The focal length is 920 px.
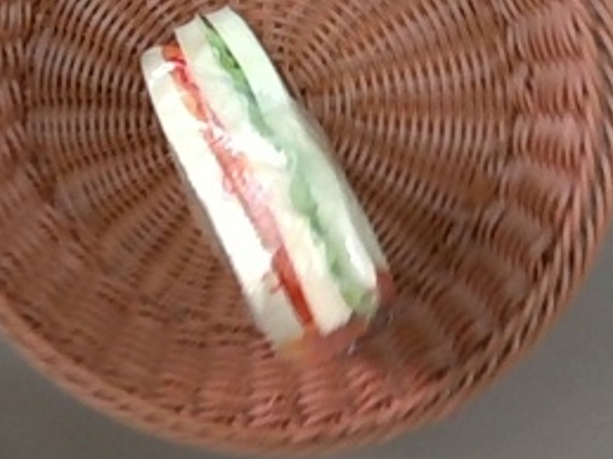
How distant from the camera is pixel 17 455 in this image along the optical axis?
0.483 m

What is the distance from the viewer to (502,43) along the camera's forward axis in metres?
0.394

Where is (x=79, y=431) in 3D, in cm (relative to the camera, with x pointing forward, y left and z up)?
(47.6, 11.8, -10.3)

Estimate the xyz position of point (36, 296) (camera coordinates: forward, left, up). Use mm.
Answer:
(410, 122, -30)

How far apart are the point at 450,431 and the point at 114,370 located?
6.55 inches

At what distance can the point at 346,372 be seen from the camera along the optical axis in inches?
16.45

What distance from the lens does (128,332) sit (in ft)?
1.402

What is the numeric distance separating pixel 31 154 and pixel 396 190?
0.558ft

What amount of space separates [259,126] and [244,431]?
139mm

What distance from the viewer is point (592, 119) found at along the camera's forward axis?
0.355 metres

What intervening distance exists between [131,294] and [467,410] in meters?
0.171

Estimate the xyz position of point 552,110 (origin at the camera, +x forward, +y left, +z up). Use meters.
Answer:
(0.378, -0.100, 0.049)

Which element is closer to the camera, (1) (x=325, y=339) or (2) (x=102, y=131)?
(1) (x=325, y=339)

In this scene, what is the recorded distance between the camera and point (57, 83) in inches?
16.21

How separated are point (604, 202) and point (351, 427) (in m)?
0.140

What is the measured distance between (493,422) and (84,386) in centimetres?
19.6

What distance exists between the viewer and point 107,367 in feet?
1.350

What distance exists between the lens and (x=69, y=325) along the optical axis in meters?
0.414

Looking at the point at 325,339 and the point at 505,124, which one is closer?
the point at 325,339

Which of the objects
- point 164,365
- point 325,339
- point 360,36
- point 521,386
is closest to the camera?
point 325,339

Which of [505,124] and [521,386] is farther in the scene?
[521,386]

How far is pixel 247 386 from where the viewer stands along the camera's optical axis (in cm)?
42.2

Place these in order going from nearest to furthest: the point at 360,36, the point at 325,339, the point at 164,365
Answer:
the point at 325,339, the point at 360,36, the point at 164,365
